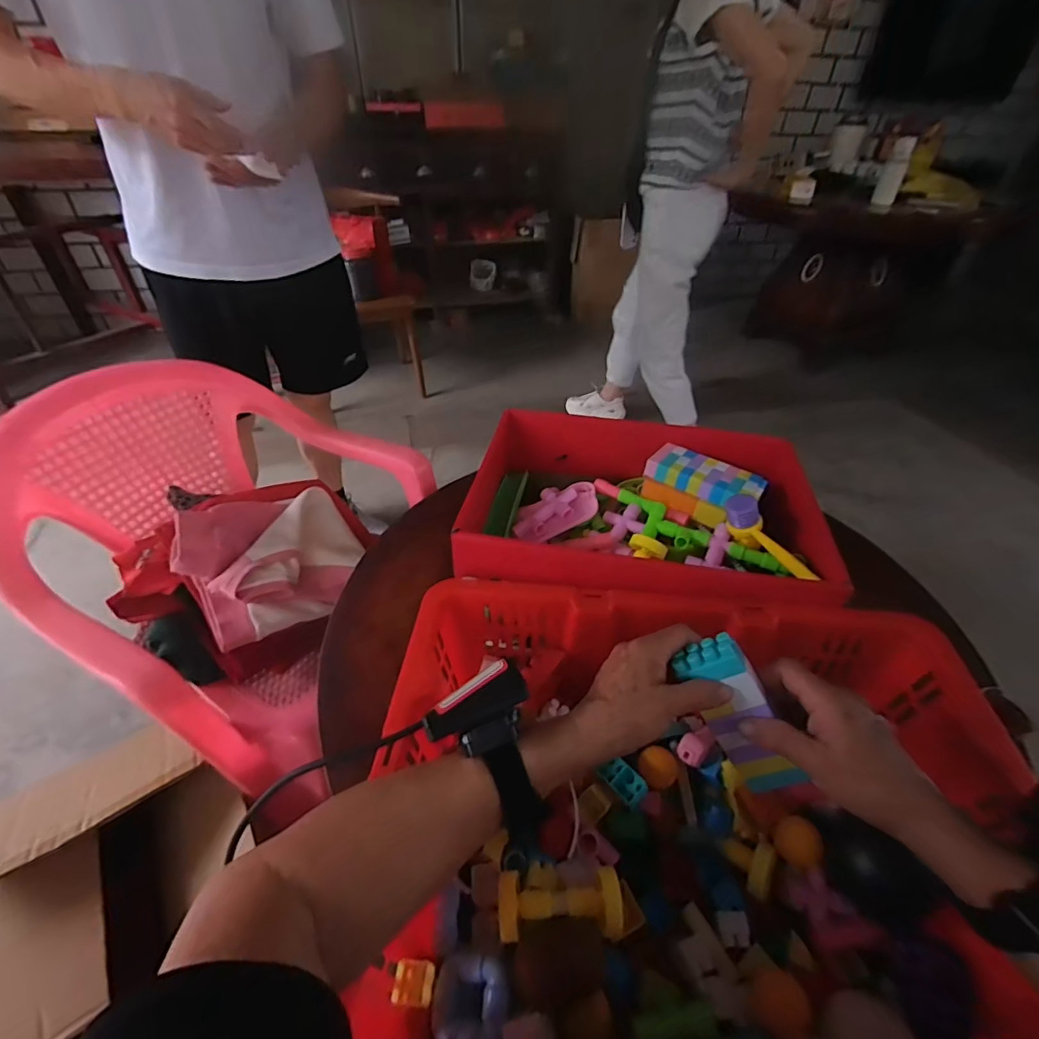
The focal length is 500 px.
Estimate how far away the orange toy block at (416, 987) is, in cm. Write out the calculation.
Edges: (413, 958), (413, 1009)
Real span ~ 3.6 cm
Apparent span = 1009 - 958 = 51 px
Depth = focal length * real span / apparent span = 500 * 3.6 / 51 = 35.3 cm
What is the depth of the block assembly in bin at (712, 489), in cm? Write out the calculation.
Edges: (644, 467), (758, 509)
Real span ~ 15.5 cm
Apparent span = sqrt((758 - 644)**2 + (509 - 467)**2) = 121 px
Depth = focal length * real span / apparent span = 500 * 15.5 / 121 = 64.0 cm
